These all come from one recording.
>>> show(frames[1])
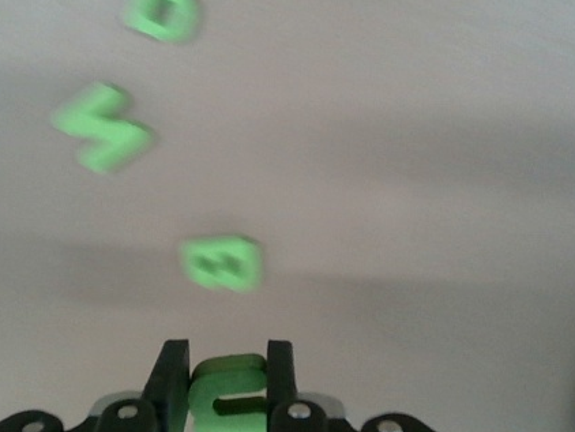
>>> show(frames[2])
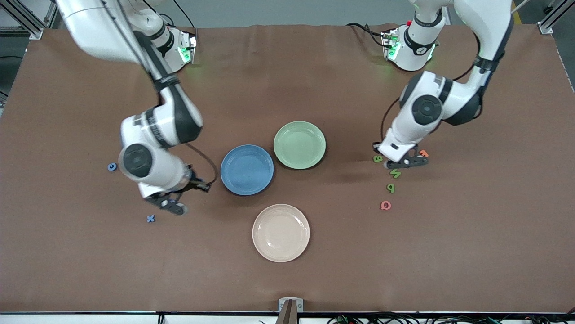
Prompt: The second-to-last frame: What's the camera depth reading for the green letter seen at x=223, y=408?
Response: 156 mm

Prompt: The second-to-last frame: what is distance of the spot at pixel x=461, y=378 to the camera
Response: 276 mm

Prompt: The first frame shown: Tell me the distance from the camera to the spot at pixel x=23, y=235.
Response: 257 mm

